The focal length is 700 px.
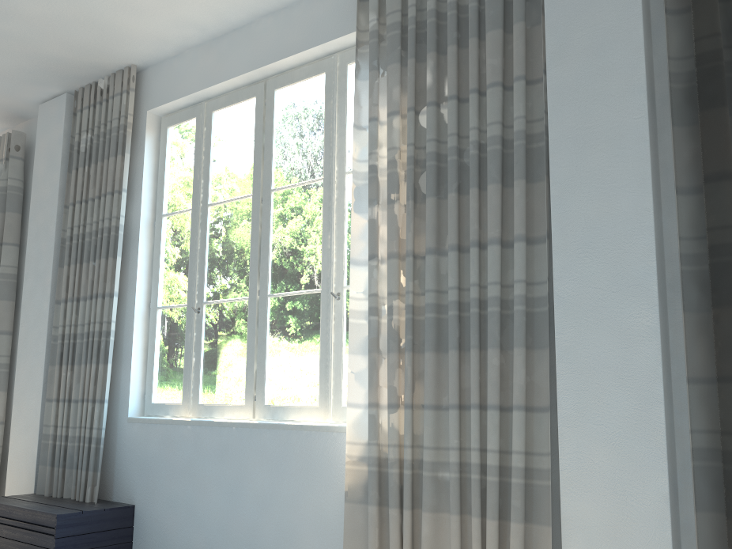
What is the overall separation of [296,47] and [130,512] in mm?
2854

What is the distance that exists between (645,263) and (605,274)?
14cm

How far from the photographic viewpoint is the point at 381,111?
3.41 meters

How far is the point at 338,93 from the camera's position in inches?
149

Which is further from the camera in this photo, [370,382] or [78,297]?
[78,297]

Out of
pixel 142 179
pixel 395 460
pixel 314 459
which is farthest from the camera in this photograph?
pixel 142 179

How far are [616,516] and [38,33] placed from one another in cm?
414

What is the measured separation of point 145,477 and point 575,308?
279 centimetres

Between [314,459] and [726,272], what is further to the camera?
[314,459]

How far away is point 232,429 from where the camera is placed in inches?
147

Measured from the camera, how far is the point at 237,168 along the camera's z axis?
4188 millimetres

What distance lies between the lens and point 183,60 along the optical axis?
449 centimetres

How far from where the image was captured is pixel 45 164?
201 inches

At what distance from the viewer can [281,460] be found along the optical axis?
11.5 ft

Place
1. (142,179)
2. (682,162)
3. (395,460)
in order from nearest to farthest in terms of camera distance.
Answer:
1. (682,162)
2. (395,460)
3. (142,179)

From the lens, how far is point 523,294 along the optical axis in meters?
2.76

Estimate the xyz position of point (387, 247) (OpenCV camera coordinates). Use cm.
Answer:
(10, -12, 319)

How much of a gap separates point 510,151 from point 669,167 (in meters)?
0.64

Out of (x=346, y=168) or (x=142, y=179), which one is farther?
(x=142, y=179)

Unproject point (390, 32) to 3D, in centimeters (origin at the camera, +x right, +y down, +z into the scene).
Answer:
(12, -116, 339)

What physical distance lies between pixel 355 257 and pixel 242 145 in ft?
4.31

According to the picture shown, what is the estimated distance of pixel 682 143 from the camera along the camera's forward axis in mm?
2571

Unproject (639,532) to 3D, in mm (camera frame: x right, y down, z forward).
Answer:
(925, 872, 2364)
